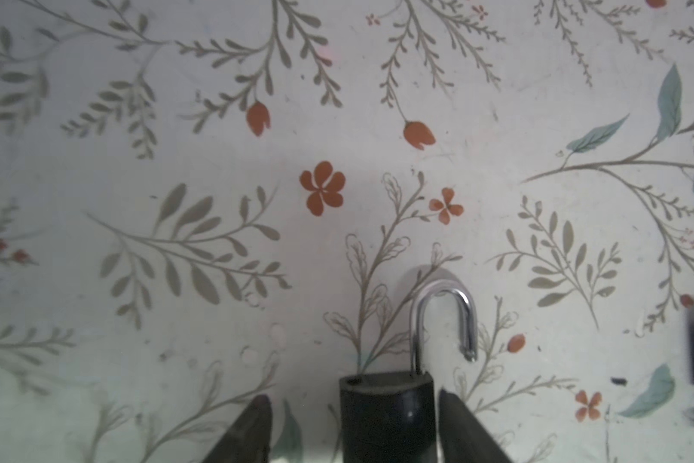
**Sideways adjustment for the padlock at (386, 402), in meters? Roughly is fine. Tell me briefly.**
Something like 0.01 metres to the right.

